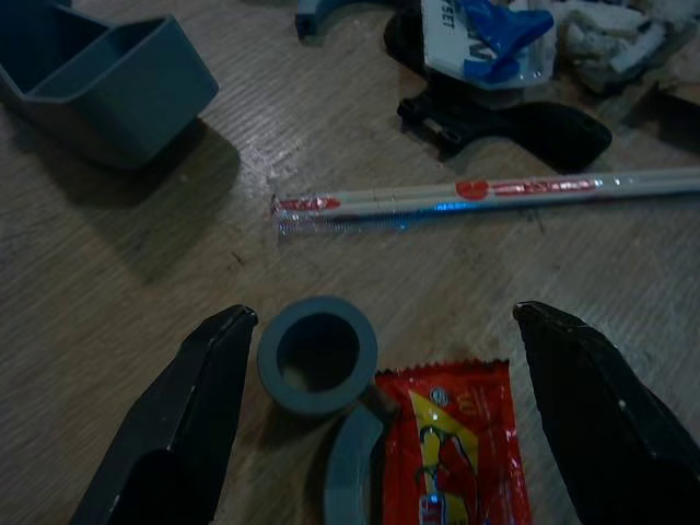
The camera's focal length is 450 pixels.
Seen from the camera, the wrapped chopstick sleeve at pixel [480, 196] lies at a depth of 16.0 cm.
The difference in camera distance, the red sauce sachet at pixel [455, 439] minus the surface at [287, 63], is -8.8 cm.
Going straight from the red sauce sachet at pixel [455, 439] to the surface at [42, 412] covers 12.0 cm.
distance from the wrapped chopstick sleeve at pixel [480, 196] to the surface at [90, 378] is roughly 14.3 cm
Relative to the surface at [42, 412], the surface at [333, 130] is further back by 5.3 cm.
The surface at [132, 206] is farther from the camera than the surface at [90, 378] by 3.4 cm.
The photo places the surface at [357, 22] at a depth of 21.7 cm.
